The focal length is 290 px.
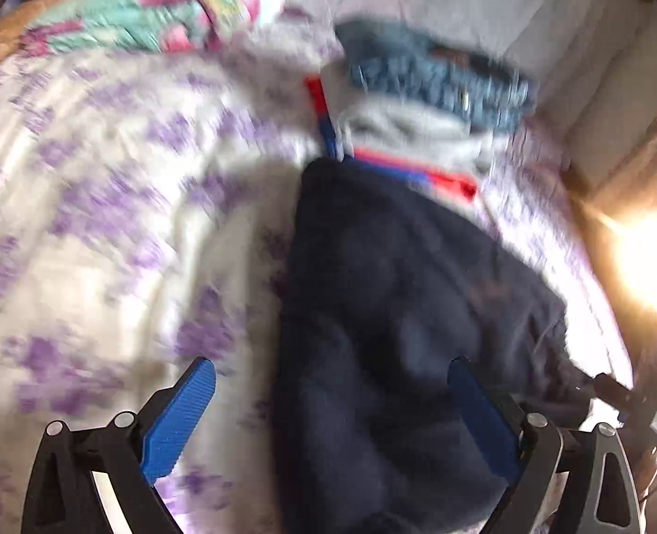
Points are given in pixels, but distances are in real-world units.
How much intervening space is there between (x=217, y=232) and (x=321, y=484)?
0.471ft

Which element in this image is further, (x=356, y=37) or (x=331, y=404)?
(x=356, y=37)

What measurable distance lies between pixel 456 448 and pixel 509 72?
15.23 inches

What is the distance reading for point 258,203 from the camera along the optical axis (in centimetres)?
19.0

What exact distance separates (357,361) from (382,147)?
0.221m

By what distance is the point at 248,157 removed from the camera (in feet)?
0.701

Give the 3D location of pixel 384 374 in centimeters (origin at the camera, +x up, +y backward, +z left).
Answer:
(-5.1, -12.7, -2.6)

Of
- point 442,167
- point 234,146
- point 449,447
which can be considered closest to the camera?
point 449,447

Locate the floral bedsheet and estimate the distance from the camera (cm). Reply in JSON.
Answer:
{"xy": [99, 235], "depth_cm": 11.7}

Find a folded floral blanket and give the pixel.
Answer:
(146, 17)

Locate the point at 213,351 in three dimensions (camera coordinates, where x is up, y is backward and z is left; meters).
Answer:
(-0.039, -0.125, 0.055)

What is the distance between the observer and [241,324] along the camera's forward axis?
0.455 ft

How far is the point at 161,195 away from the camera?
0.490ft

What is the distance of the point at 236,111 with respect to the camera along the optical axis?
9.54 inches

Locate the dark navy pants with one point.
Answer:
[393,347]

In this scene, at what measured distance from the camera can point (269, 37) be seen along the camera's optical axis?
451 millimetres

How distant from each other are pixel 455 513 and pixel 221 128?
311 mm

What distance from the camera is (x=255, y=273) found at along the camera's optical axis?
0.159 m

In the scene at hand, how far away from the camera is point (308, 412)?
10.8 cm

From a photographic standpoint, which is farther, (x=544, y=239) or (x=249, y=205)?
(x=544, y=239)
